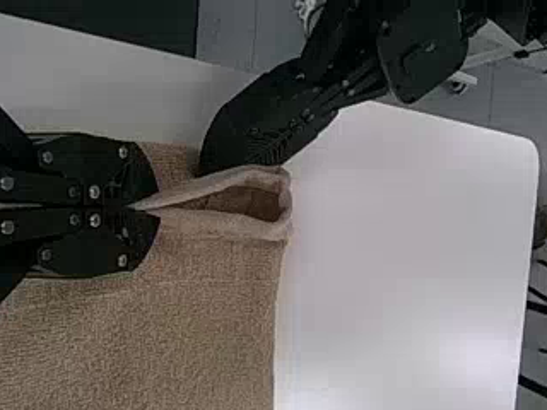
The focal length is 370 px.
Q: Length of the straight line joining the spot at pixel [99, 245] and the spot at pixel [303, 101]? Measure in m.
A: 0.132 m
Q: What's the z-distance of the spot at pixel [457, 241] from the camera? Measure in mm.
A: 404 mm
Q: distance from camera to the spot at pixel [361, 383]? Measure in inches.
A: 13.8 in
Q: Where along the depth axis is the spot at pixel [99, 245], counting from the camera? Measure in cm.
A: 16.4 cm
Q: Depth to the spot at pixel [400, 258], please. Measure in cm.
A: 36.4 cm
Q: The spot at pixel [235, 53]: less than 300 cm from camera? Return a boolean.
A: true
